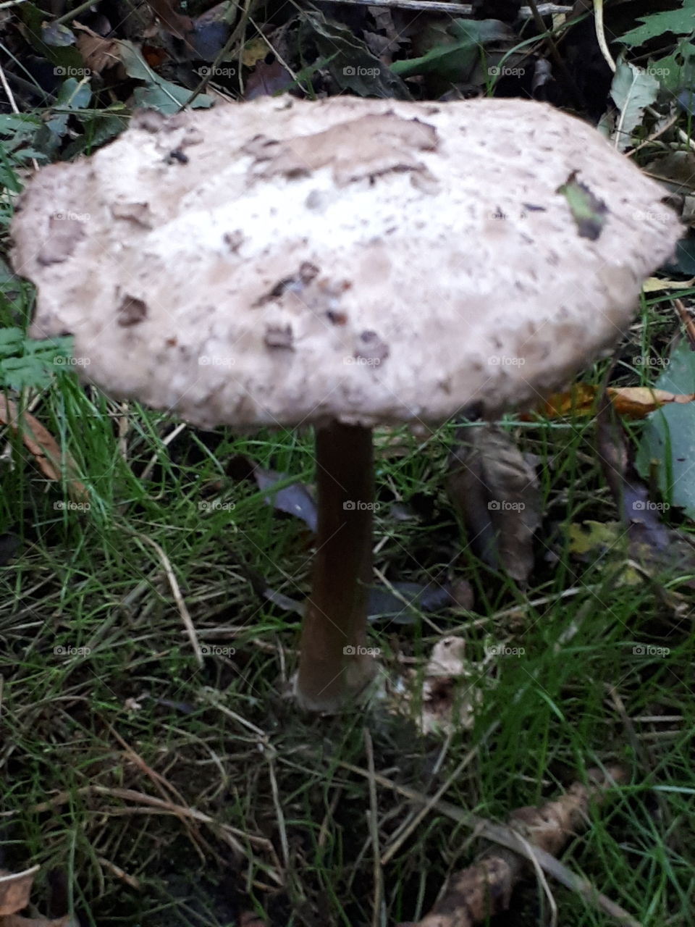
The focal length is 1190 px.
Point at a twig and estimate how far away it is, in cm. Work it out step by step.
Pixel: (176, 595)
Edges: (145, 534), (204, 665)
Size in the image = √((204 − 145)² + (665 − 534)²) = 144 px
True size ≈ 4.3 cm
Distance = focal length × true size ÷ size in the image = 1190 × 4.3 ÷ 144 = 35.5 cm
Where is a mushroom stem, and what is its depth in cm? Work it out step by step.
Pixel: (338, 573)
Edges: (330, 709), (350, 426)
Size in the image = √((350 − 330)² + (709 − 426)²) = 284 px
True size ≈ 7.7 cm
Distance = focal length × true size ÷ size in the image = 1190 × 7.7 ÷ 284 = 32.3 cm
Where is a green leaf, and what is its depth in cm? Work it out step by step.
Pixel: (455, 50)
Edges: (400, 76), (504, 25)
Size in the image = √((504 − 400)² + (76 − 25)²) = 116 px
True size ≈ 4.8 cm
Distance = focal length × true size ÷ size in the image = 1190 × 4.8 ÷ 116 = 49.2 cm
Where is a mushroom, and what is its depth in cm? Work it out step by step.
Pixel: (341, 287)
Edges: (35, 314), (670, 254)
Size in the image = √((670 − 35)² + (314 − 254)²) = 638 px
True size ≈ 13.9 cm
Distance = focal length × true size ÷ size in the image = 1190 × 13.9 ÷ 638 = 25.9 cm
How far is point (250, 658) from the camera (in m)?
0.350
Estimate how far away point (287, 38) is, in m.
0.506
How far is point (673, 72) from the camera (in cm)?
46.1
